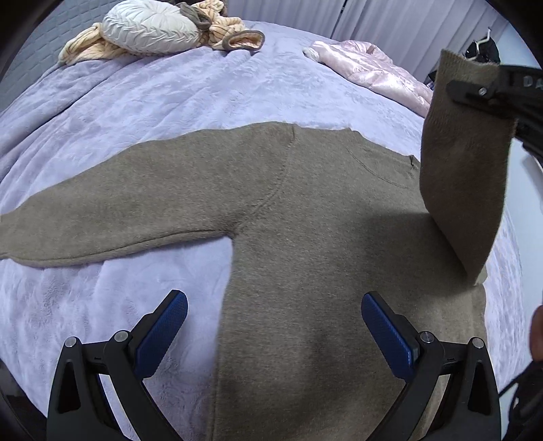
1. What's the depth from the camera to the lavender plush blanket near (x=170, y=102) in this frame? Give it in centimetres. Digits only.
26.6
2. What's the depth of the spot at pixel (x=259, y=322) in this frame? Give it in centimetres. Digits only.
14.9
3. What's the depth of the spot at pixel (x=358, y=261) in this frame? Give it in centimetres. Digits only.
19.5
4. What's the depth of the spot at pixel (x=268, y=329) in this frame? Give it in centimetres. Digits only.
14.8
